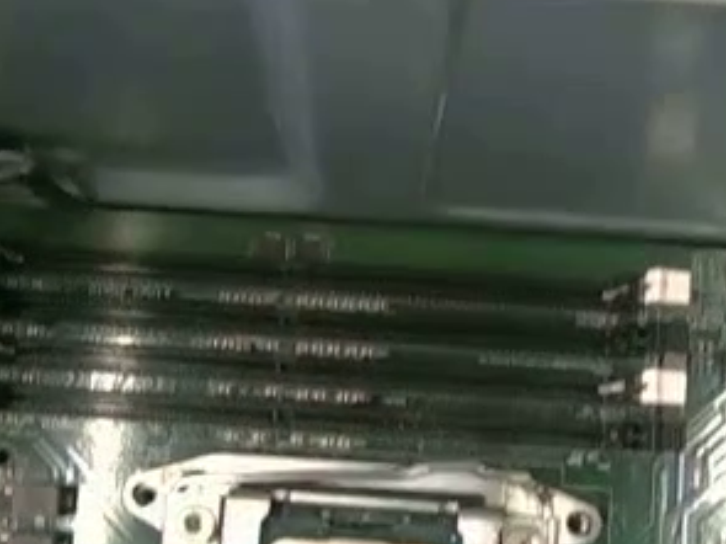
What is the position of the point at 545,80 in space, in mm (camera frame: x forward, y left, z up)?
(148, -27, 28)

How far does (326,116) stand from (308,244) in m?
0.053

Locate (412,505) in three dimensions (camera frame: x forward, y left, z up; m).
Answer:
(0.203, -0.010, -0.049)

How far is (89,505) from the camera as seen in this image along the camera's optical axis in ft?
0.677

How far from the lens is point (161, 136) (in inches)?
7.47

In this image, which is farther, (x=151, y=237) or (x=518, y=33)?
(x=151, y=237)

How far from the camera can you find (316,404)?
0.210 metres

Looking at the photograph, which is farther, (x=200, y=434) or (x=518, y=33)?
(x=200, y=434)

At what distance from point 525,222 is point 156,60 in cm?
9.3

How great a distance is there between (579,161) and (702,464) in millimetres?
76

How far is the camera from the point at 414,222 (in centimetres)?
21.7

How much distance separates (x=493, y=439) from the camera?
208mm

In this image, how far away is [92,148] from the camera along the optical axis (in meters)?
0.201

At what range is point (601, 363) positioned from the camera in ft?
0.686

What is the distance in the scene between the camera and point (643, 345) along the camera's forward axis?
0.201m

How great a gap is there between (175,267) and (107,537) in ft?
0.199

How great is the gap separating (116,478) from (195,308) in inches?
1.60

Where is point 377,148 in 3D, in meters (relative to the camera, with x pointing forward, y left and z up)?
(0.181, -0.003, 0.022)

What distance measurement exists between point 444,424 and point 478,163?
2.28 inches

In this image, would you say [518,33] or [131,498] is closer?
[518,33]

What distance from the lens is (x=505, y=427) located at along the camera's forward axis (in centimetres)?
20.8
